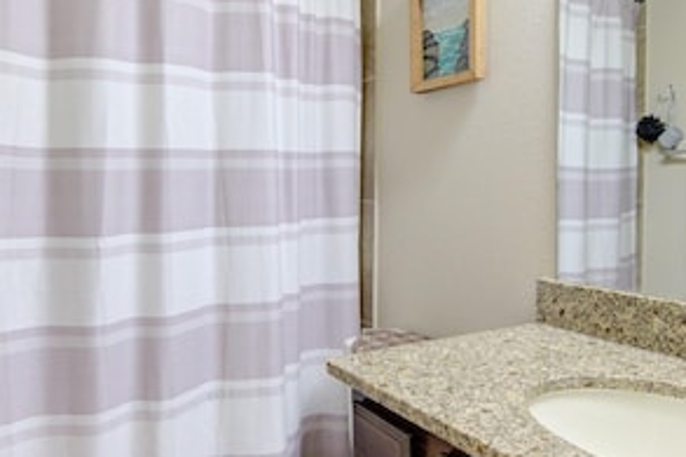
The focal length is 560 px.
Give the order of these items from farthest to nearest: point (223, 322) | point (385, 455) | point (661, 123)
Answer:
point (223, 322) > point (661, 123) > point (385, 455)

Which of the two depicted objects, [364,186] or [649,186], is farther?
[364,186]

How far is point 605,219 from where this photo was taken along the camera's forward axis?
3.79ft

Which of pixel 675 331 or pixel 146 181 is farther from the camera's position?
pixel 146 181

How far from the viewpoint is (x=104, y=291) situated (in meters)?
1.33

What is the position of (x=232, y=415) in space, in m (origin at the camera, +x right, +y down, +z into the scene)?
(-0.29, 0.49, 1.53)

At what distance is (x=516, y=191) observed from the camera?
1.29 metres

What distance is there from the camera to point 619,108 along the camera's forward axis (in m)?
1.12

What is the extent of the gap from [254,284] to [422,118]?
65 cm

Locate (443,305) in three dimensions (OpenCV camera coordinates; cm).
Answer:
(27, 20, 151)

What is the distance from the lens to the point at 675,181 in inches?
41.3

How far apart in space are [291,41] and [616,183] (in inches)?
37.0

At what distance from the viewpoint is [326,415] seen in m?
1.72

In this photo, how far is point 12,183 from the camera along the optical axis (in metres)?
1.24

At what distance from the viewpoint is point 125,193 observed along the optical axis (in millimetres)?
1346

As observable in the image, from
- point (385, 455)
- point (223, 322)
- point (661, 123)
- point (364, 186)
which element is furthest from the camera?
point (364, 186)

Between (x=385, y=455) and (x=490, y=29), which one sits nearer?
(x=385, y=455)

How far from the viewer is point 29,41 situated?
1.25m

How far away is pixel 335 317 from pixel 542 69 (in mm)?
937

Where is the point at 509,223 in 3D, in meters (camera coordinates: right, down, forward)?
(0.39, -0.02, 1.32)

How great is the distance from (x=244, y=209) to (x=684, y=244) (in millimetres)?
1004

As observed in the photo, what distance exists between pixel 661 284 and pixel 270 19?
1.12 metres

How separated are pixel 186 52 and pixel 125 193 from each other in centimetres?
38
